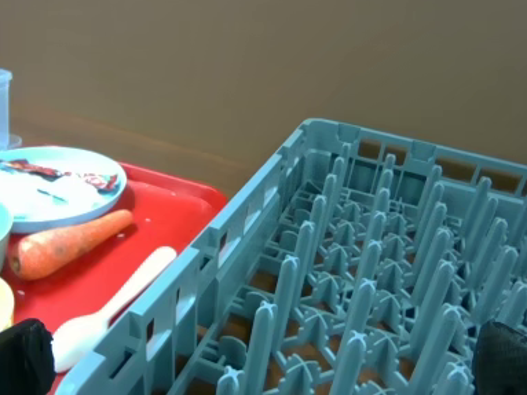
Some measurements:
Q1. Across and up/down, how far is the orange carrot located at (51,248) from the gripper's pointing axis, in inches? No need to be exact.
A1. Shift 7 in to the left and 5 in down.

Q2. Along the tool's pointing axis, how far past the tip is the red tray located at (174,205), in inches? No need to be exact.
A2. Roughly 15 in ahead of the tips.

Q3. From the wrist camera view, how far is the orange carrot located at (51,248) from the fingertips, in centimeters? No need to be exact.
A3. Looks like 32 cm.

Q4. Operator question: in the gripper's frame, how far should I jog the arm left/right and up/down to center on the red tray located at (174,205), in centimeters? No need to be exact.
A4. The sideways and vertical offset from the gripper's axis to the red tray located at (174,205) is 11 cm to the left and 17 cm down.

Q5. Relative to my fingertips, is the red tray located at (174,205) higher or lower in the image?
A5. In the image, the red tray located at (174,205) appears higher than the fingertips.

